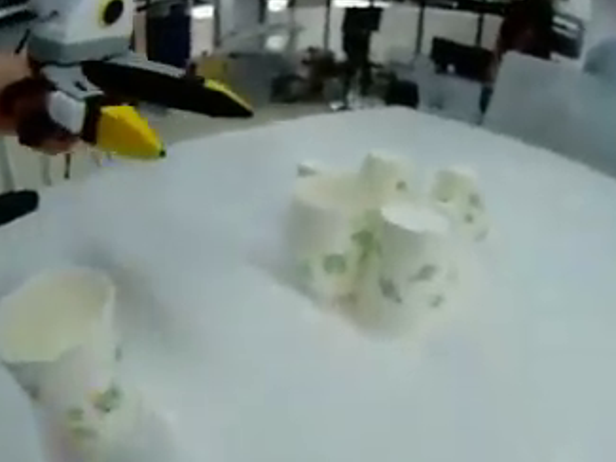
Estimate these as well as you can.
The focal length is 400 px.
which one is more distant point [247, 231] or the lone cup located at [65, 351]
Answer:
Point [247, 231], I'd say.
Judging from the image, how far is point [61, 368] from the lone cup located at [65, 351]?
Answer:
I'd say 0.9 cm.
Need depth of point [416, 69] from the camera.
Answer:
425.0 cm.
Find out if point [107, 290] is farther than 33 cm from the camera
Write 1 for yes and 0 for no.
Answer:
0
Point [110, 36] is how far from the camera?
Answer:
Depth: 27.5 cm.
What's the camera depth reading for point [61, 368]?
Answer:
Maybe 14.4 cm.
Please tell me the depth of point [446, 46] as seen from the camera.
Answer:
About 429.0 cm.
